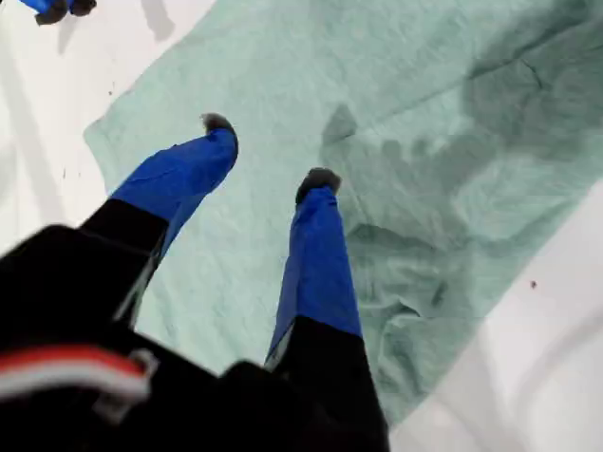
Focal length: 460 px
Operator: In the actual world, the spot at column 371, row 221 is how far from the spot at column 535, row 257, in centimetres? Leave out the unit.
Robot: 8.3
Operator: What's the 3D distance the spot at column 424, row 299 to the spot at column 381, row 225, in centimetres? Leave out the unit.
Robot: 4.6
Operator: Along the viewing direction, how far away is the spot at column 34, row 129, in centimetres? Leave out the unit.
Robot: 51.4
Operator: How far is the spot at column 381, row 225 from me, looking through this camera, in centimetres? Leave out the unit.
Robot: 25.9
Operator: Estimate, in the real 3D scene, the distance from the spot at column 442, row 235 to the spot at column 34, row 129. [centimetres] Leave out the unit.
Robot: 47.0
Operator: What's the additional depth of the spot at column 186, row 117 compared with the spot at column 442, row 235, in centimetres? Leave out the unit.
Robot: 11.5
